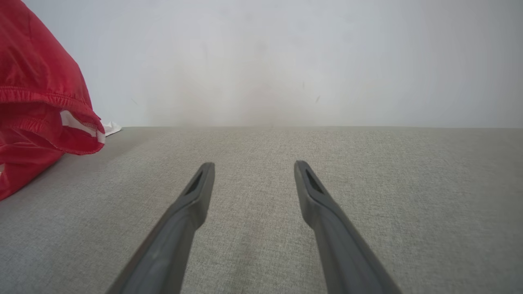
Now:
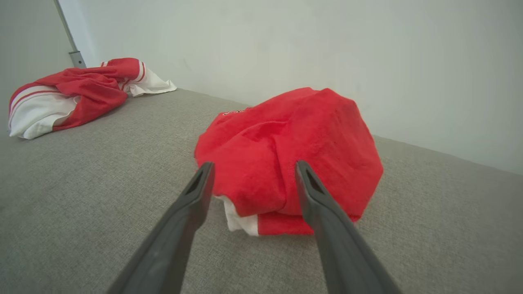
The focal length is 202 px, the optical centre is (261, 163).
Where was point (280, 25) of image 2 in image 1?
[211, 42]
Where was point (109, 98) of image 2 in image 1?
[39, 157]
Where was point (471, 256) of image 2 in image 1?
[444, 239]
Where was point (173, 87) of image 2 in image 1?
[117, 128]
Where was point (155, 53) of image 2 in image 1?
[99, 97]
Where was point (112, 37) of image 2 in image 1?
hidden
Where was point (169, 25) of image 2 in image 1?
[105, 66]
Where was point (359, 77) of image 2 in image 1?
[301, 74]
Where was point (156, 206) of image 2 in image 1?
[79, 273]
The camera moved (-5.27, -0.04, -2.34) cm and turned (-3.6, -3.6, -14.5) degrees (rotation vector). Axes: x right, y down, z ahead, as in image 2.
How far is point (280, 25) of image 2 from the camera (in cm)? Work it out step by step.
In image 1: (211, 42)
Lens distortion: small
Without the rotation = (211, 42) rotated by (3.6, 3.6, 14.5) degrees = (257, 18)
Shift in x = 257 - 280 = -23 px
Pixels from centre = 257 - 261 = -4 px
Depth = (focal length * move right - pixels from centre * move ahead) / shift = (202 * (-5.27) - (-4) * (-2.34)) / (-23) = (-1064.54 - 9.36) / (-23) = -1073.9 / (-23) = 46.7 cm
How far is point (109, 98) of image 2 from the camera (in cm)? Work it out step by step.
In image 1: (39, 157)
Lens distortion: too large to triangulate
Depth ~ 34.9 cm
